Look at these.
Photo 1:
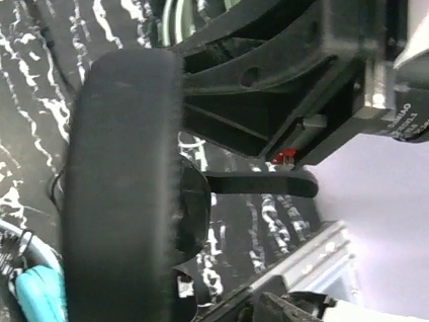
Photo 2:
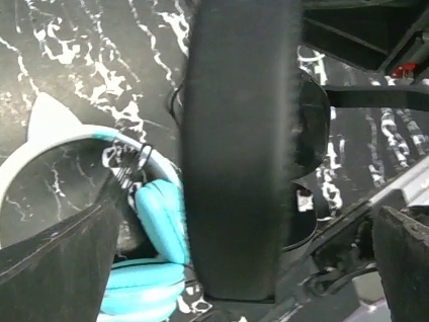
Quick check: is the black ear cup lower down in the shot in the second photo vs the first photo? No
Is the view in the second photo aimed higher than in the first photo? No
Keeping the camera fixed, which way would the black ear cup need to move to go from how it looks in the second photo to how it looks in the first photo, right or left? Left
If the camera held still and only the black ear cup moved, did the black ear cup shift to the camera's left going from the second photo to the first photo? Yes
